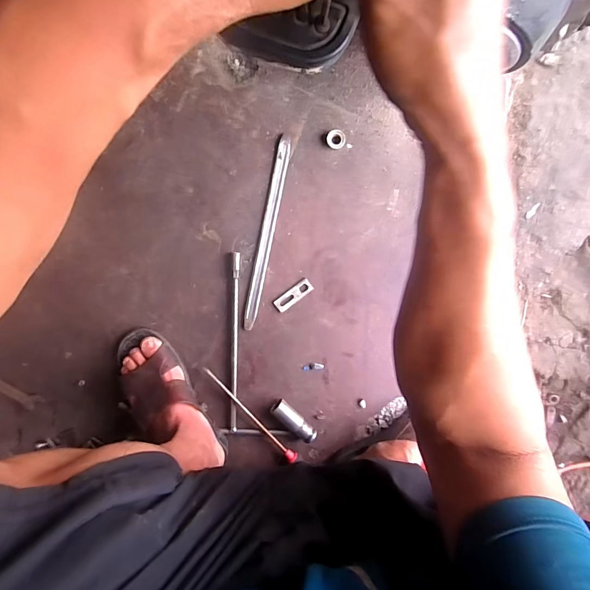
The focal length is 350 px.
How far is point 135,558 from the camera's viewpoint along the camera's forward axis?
18.6 cm

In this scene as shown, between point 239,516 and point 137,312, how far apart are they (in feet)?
1.107

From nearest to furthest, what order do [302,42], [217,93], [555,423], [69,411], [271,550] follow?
[302,42] → [271,550] → [217,93] → [69,411] → [555,423]

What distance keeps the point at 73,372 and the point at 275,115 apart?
498 millimetres

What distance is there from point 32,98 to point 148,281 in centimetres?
44.2

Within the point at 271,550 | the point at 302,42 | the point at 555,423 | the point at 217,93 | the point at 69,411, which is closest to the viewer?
the point at 302,42

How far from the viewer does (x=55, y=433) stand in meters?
0.550

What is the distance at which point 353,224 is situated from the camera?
0.541 m

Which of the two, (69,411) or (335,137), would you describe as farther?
(69,411)

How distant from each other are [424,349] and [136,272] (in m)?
0.446

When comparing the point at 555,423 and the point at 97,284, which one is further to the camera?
the point at 555,423

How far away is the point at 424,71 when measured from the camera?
0.148 meters

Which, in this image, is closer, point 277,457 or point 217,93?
point 217,93

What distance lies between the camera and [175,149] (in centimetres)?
50.8

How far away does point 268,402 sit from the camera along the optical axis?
552 mm

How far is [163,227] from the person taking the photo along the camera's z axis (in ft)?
1.689

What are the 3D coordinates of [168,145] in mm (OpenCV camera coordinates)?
(-182, -214, 503)

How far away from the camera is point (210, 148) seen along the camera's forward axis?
1.650 ft

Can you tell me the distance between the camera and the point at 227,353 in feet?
1.769

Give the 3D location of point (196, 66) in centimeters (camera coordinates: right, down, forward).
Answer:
(-13.8, -31.9, 48.8)

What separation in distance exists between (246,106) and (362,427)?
1.716 feet

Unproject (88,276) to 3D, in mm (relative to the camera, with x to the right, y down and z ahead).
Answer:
(-308, -27, 521)

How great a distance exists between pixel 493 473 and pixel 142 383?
43.6 centimetres
